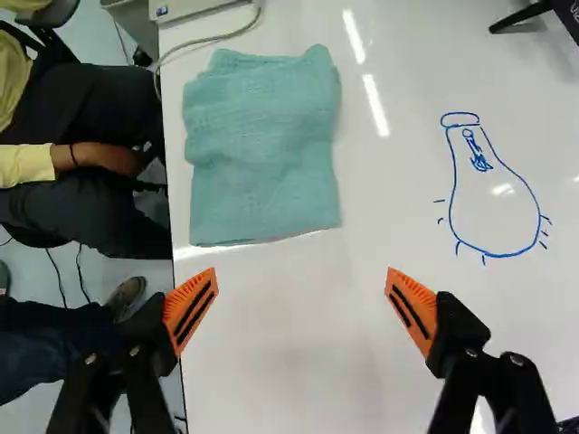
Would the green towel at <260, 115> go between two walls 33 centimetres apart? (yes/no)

yes

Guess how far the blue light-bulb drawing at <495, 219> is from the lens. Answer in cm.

21.7

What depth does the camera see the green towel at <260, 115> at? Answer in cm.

25.2

